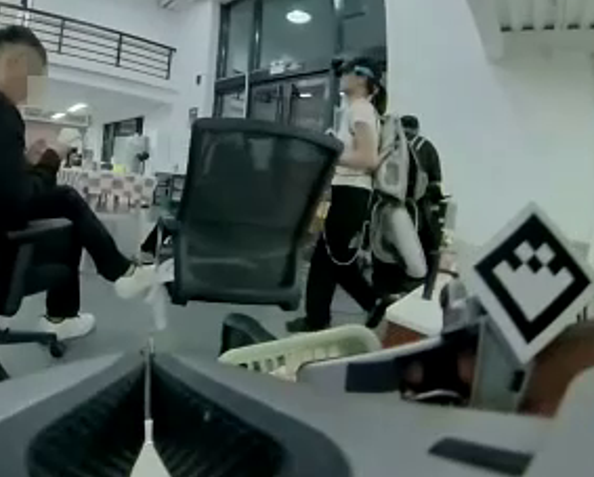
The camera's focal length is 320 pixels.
What distance is the point at (158, 316) from the camera at? I need it in metres. Format: JSON
=> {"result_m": 1.04}
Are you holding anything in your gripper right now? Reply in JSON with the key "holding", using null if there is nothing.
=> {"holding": null}
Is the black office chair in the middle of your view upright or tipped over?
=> The black office chair is upright.
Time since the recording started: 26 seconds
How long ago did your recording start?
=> Your recording started 26 seconds ago.
Relative to the camera, is the point at (194, 343) nearer than the spot at (297, 347)? Format: JSON
=> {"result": false}
Of the point at (414, 196) and the point at (116, 76), which is a longer way from the camera? Format: JSON
=> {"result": "point at (116, 76)"}
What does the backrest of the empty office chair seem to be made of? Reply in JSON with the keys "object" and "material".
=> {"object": "office chair backrest", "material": "mesh"}
